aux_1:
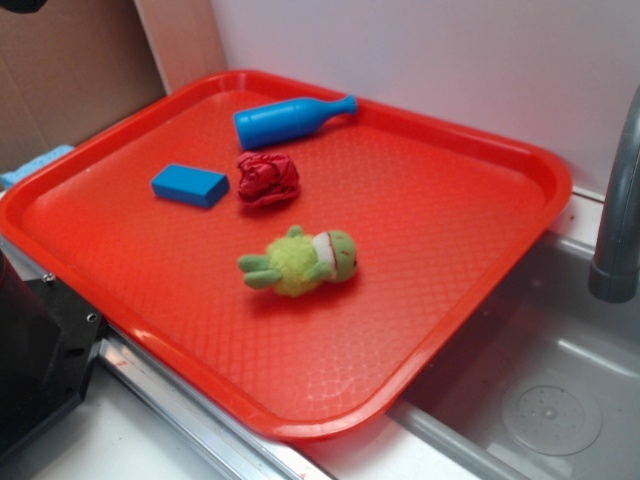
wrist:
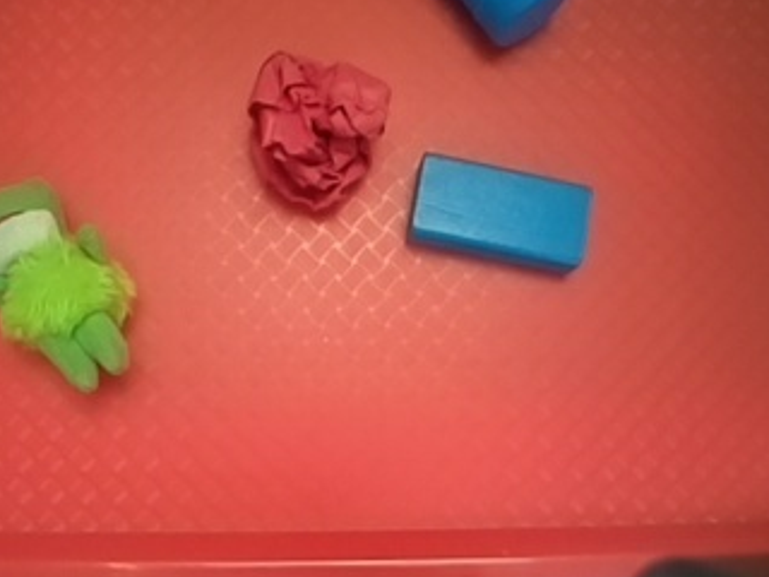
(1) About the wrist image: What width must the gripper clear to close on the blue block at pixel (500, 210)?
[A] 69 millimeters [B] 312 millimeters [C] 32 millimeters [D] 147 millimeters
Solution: C
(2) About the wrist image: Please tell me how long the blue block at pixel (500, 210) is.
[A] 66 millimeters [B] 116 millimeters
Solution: A
